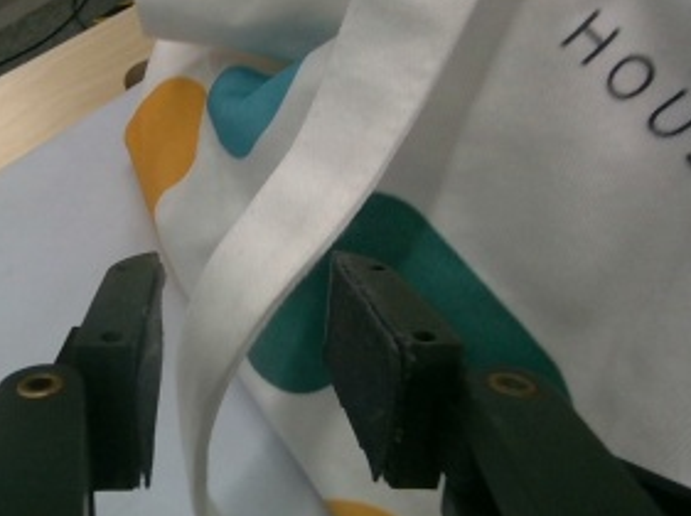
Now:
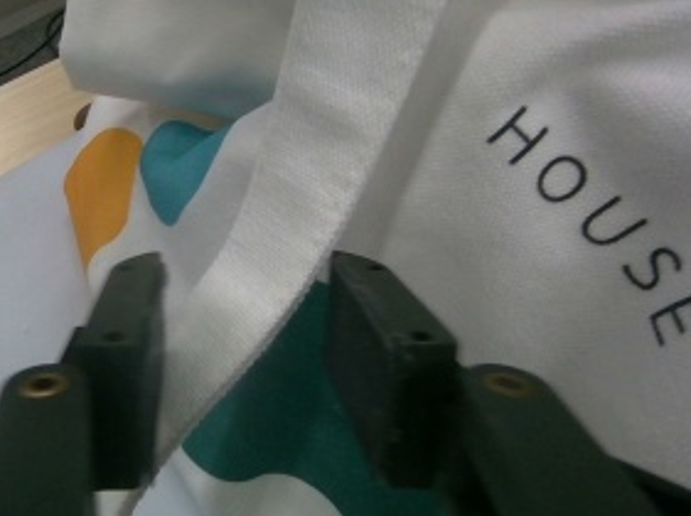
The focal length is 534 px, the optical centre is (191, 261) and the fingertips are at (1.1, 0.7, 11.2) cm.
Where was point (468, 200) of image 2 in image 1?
[540, 102]
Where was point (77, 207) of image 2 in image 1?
[139, 155]
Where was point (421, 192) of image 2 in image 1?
[493, 98]
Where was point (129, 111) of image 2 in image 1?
[190, 61]
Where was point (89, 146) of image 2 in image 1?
[150, 97]
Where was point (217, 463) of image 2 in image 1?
[285, 376]
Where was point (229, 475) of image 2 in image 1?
[298, 387]
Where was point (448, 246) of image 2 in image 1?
[520, 147]
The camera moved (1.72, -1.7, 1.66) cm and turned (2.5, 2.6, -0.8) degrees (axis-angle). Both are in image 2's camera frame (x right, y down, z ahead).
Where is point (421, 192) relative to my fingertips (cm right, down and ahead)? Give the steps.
Match in image 1: (493, 98)
Lens distortion: small
Without the rotation = (493, 98) rotated by (-2.5, -2.6, 0.8) degrees = (460, 131)
Parallax in y = 131 - 192 = -61 px
Pixels from centre = 131 - 261 = -130 px
Depth = (focal length * move down - pixels from centre * move ahead) / parallax = (534 * (-1.7) - (-130) * 1.66) / (-61) = (-907.8 - (-215.8)) / (-61) = -692 / (-61) = 11.3 cm
Right of the camera = (x - centre x) * depth / focal length = (421 - 191) * 11.3 / 534 = 4.9 cm
Down from the camera = (y - centre y) * depth / focal length = (192 - 261) * 11.3 / 534 = -1.5 cm
From the fingertips = (right, down, depth) - fingertips = (4.9, -1.5, 11.3) - (1.1, 0.7, 11.2) = (3.8, -2.2, 0.1) cm
Between the fingers? no
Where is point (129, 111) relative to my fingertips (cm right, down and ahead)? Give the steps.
Match in image 1: (190, 61)
Lens distortion: small
Without the rotation = (190, 61) rotated by (-2.5, -2.6, 0.8) degrees = (169, 87)
Parallax in x = 169 - 129 = 40 px
Pixels from centre = 169 - 191 = -22 px
Depth = (focal length * move right - pixels from centre * move ahead) / parallax = (534 * 1.72 - (-22) * 1.66) / 40 = (918.48 - (-36.52)) / 40 = 955 / 40 = 23.9 cm
Right of the camera = (x - centre x) * depth / focal length = (129 - 191) * 23.9 / 534 = -2.8 cm
Down from the camera = (y - centre y) * depth / focal length = (111 - 261) * 23.9 / 534 = -6.7 cm
From the fingertips = (right, down, depth) - fingertips = (-2.8, -6.7, 23.9) - (1.1, 0.7, 11.2) = (-3.9, -7.4, 12.7) cm
Between the fingers? no
